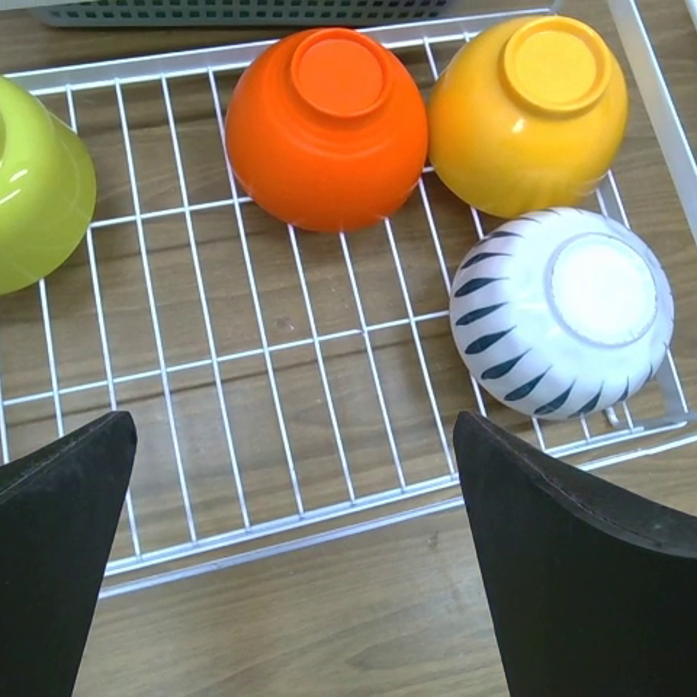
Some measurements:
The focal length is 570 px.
A grasp on the orange bowl at pixel (324, 115) requires a jaw opening of about 10.3 centimeters.
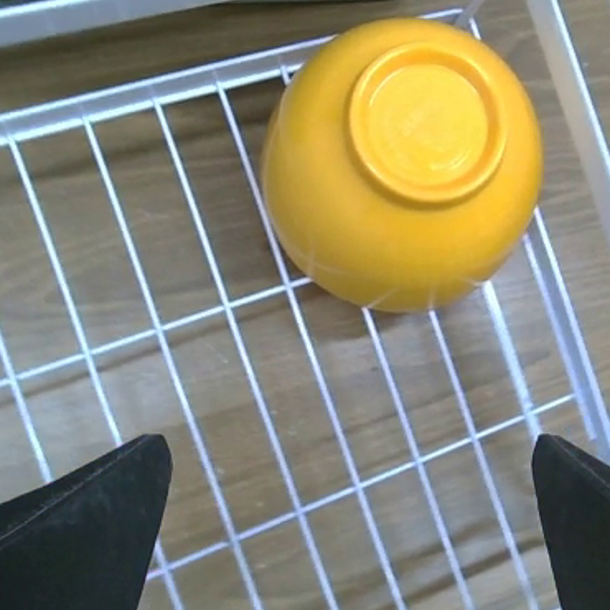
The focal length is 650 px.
A grasp on the yellow bowl at pixel (403, 149) requires a jaw opening of about 9.8 centimeters.
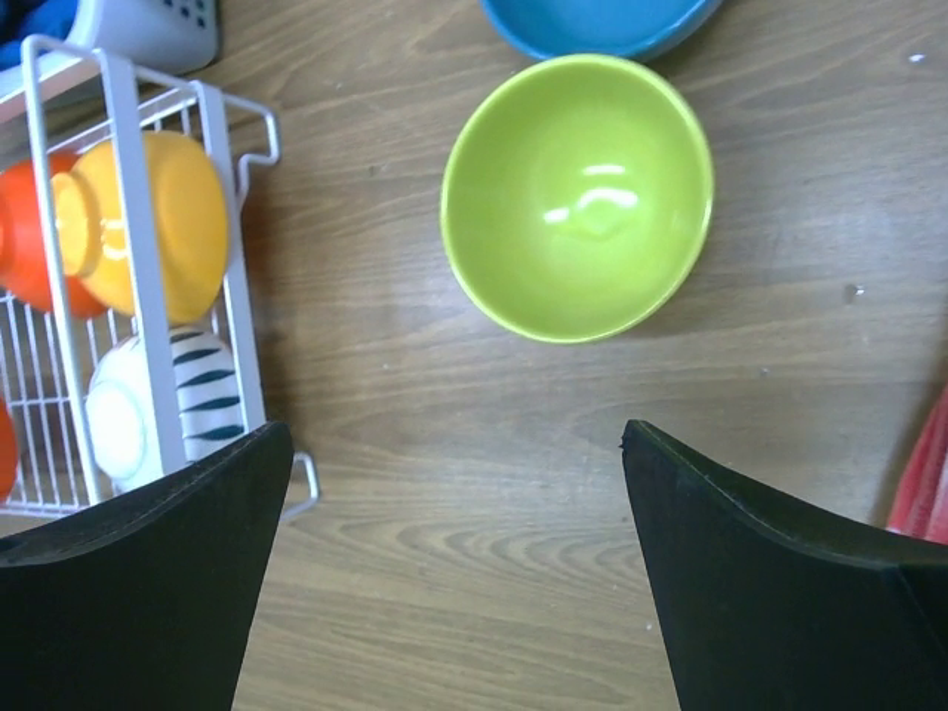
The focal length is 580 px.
A grasp on the lime-green bowl at pixel (578, 193) requires a jaw opening of about 10.9 centimeters.
